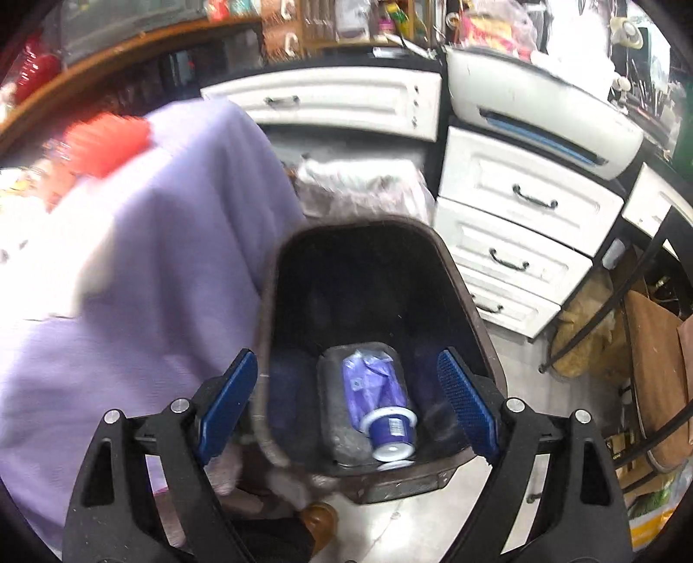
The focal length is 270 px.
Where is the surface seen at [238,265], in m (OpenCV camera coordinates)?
(-0.090, -0.012, 0.210)

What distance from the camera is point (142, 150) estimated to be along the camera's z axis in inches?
5.79

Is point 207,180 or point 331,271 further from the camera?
point 331,271

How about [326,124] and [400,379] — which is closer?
[400,379]

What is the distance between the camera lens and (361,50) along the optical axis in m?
0.51

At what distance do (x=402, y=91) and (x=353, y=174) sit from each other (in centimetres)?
23.8

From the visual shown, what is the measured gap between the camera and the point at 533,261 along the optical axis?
1.758ft

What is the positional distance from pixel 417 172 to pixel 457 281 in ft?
1.27

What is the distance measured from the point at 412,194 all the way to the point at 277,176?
1.146ft

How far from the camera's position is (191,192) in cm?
13.5

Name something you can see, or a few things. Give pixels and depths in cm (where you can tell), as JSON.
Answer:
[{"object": "blue cup", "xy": [390, 429]}, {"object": "dark bin", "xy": [468, 303], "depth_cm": 24.8}]

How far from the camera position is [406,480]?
0.15m

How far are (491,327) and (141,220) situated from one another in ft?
3.10

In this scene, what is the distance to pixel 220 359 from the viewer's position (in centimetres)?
17.8

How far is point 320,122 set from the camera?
1.900 ft

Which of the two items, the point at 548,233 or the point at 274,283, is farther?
the point at 548,233

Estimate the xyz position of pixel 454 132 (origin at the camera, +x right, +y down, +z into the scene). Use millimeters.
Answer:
(218, -298, 446)

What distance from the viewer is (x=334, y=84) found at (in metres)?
0.48
